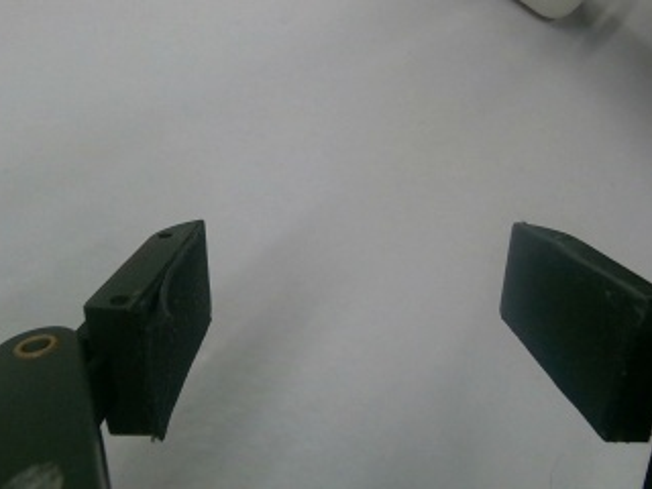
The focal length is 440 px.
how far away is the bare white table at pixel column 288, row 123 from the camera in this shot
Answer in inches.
Around 7.9 inches.
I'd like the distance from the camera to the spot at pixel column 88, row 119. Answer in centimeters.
Around 17.1 centimeters.
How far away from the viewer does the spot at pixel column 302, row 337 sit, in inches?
Around 6.2 inches.
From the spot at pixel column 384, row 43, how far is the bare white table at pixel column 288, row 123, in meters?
Around 0.090 meters.
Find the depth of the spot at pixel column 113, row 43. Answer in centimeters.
Around 19.2 centimeters.
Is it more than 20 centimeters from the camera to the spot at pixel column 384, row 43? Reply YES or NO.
YES.
